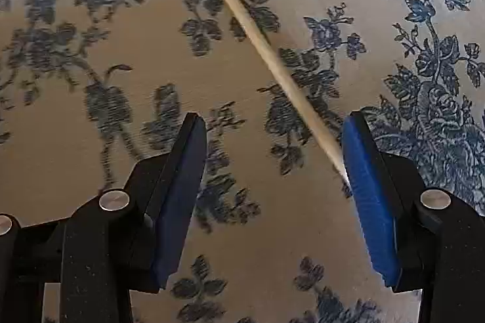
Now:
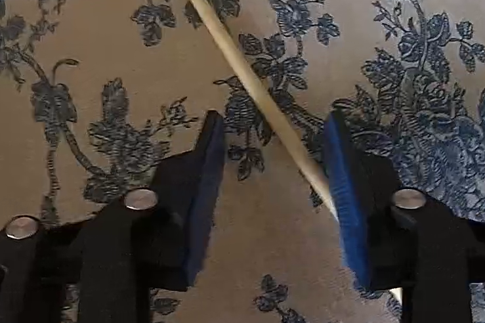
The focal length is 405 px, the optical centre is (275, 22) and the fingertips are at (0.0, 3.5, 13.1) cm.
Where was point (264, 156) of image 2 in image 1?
[303, 154]
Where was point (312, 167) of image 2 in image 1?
[343, 164]
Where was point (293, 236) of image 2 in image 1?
[327, 223]
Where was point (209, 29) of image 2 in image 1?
[253, 43]
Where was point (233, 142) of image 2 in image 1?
[276, 141]
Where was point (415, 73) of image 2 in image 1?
[430, 86]
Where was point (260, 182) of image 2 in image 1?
[300, 176]
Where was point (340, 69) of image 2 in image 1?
[367, 81]
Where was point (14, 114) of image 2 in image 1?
[67, 114]
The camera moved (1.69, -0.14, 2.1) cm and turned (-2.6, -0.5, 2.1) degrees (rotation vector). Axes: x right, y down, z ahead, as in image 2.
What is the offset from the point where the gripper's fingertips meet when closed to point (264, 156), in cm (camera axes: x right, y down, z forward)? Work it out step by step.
Match in image 1: (303, 154)
Lens distortion: small
Without the rotation = (303, 154) rotated by (2.6, 0.5, -2.1) degrees = (311, 133)
Shift in x = 311 - 264 = 47 px
Pixels from centre = 311 - 275 = 36 px
Depth = (focal length · move right - pixels from centre · move ahead) / shift = (405 · 1.69 - 36 · 2.1) / 47 = (684.45 - 75.6) / 47 = 608.85 / 47 = 13.0 cm
Right of the camera ≈ -0.4 cm
Down from the camera ≈ 4.5 cm
Offset = (right, down, depth) - fingertips = (-0.4, 4.5, 13.0) - (0.0, 3.5, 13.1) = (-0.4, 1.0, -0.1) cm
Is that point where the fingertips would close? yes
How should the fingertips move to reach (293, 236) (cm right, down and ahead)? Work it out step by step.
Match in image 1: (327, 223)
Lens distortion: too large to triangulate
Estimated depth ≈ 11.3 cm
Right of the camera ≈ 0.5 cm
Down from the camera ≈ 6.6 cm
Offset = (right, down, depth) - fingertips = (0.5, 6.6, 11.3) - (0.0, 3.5, 13.1) = (0.5, 3.1, -1.8) cm
Is that point where the fingertips would close? no
